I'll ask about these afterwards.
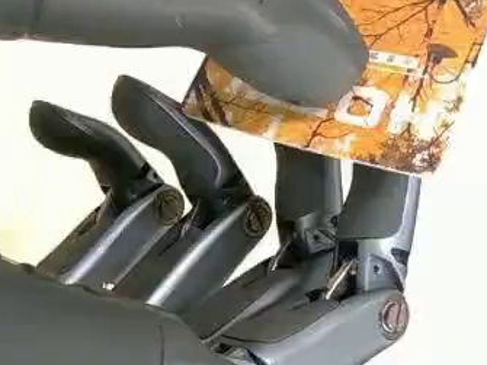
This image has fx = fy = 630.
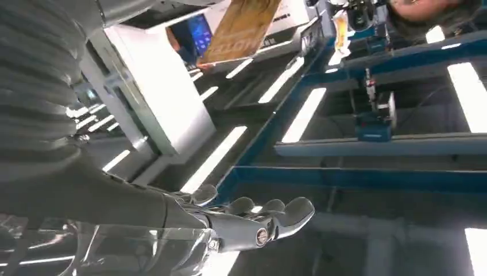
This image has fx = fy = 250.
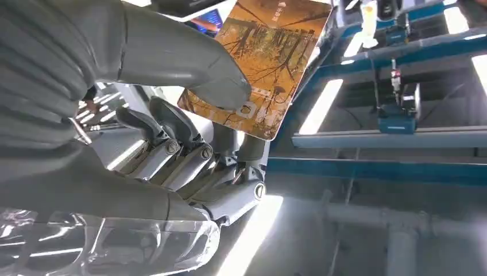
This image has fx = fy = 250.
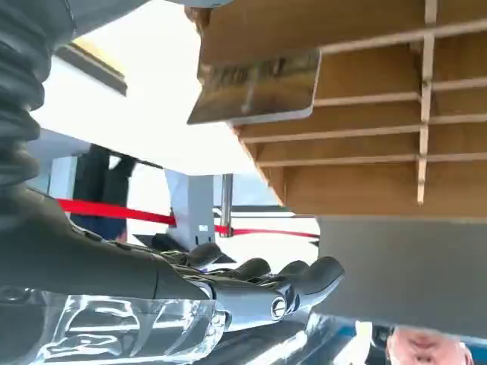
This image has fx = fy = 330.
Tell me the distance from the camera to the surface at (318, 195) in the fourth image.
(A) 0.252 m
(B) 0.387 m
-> A
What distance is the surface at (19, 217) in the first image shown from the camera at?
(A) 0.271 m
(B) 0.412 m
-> A
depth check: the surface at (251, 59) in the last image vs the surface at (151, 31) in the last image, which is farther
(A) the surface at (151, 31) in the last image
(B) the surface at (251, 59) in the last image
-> A
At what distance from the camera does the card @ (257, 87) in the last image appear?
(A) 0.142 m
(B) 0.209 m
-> A
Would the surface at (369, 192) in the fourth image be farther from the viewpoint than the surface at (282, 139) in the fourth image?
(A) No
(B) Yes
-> B
